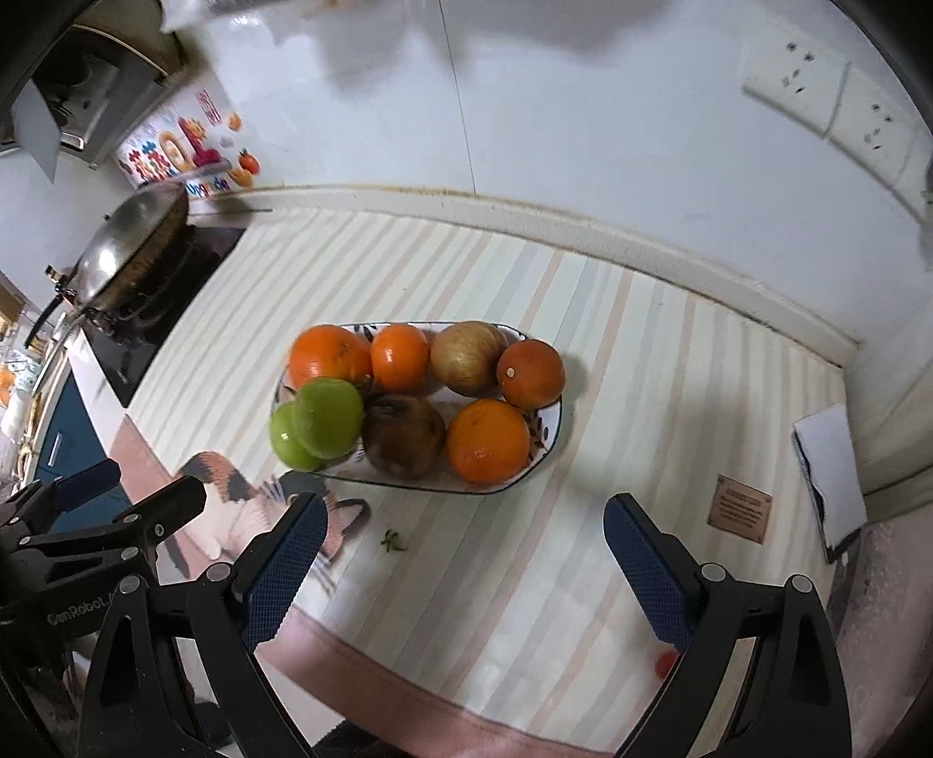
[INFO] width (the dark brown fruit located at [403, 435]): 6 cm
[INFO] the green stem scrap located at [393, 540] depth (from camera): 29 cm
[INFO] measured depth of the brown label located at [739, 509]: 25 cm
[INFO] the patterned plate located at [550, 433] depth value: 28 cm
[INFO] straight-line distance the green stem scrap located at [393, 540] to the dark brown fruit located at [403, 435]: 10 cm
